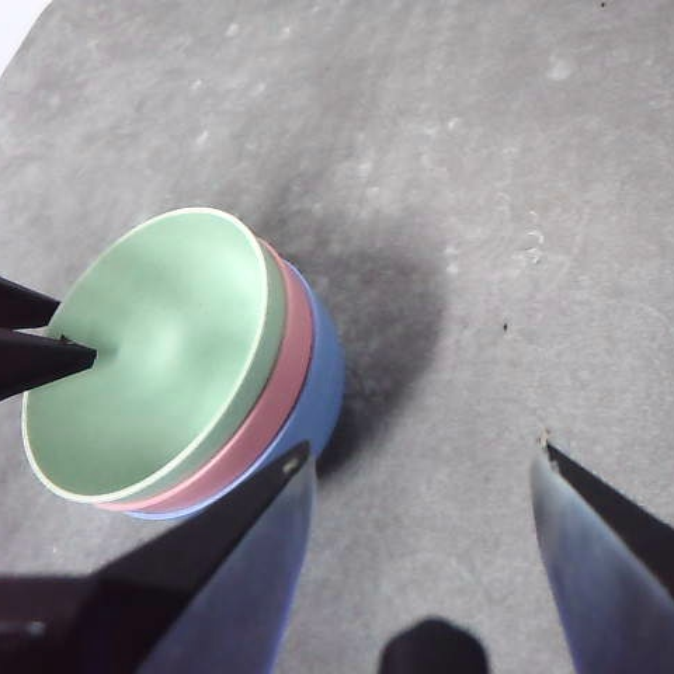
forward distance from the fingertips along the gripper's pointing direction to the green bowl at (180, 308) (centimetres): 22.1
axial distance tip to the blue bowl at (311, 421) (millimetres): 144
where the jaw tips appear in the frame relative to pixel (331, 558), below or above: above
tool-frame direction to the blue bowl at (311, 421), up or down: down
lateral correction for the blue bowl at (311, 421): left
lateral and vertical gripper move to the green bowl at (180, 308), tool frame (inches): left 5.3, down 1.6
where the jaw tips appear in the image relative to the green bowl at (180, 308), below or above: below
